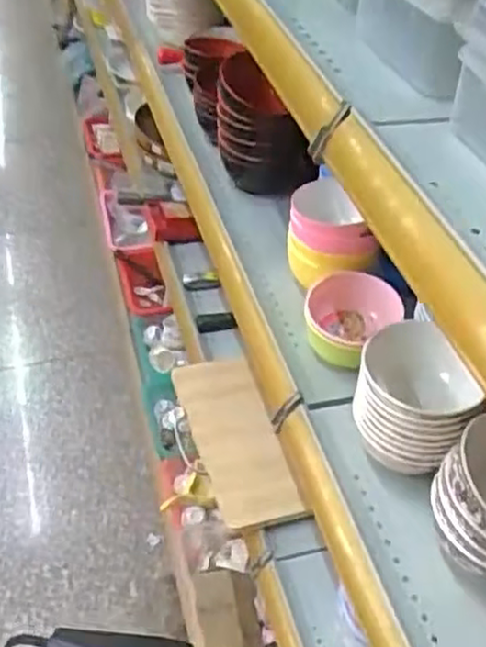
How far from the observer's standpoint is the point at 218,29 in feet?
3.636

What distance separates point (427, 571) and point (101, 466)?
1315 millimetres

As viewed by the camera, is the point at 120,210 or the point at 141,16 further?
the point at 120,210

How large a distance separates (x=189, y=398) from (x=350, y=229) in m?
0.466

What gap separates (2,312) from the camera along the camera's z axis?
222.5cm

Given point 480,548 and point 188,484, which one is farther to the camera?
point 188,484

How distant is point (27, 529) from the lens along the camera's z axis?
1.699 metres

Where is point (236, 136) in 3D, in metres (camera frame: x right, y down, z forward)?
(-0.009, -0.254, 0.944)

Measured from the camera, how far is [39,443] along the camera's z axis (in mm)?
1862

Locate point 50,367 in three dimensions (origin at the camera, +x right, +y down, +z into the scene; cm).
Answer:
(-55.2, 12.6, 202.4)

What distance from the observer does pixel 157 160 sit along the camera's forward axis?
1538 mm

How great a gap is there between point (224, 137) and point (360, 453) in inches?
19.42

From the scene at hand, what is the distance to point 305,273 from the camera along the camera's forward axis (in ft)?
2.612

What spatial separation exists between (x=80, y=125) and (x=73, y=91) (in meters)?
0.224

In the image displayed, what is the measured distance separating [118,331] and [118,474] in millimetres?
434

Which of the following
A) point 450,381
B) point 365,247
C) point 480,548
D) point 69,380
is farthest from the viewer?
point 69,380

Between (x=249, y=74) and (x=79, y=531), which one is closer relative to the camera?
(x=249, y=74)

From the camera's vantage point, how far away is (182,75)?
3.923 feet

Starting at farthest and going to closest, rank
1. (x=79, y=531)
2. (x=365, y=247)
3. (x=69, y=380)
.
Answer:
(x=69, y=380) > (x=79, y=531) > (x=365, y=247)

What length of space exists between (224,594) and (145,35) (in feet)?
3.302

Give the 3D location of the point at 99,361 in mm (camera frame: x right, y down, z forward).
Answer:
(-414, 108, 2033)

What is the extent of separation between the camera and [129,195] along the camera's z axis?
4.946 feet

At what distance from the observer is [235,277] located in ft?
2.720
